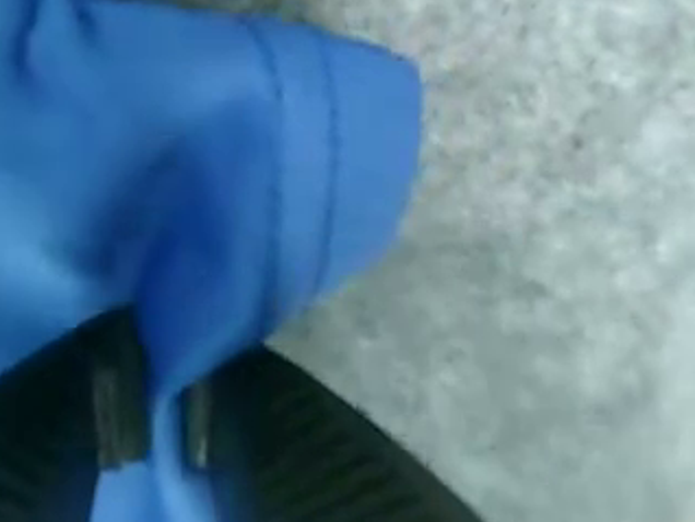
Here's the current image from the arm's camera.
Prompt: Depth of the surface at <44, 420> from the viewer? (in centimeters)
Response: 10.6 centimeters

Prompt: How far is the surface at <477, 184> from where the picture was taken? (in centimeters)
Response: 12.1 centimeters

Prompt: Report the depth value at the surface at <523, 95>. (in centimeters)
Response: 11.5 centimeters

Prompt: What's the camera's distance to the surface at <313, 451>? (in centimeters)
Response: 10.5 centimeters

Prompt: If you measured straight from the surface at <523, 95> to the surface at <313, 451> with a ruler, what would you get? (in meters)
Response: 0.046 meters

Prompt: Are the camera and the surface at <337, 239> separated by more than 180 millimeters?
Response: Nope

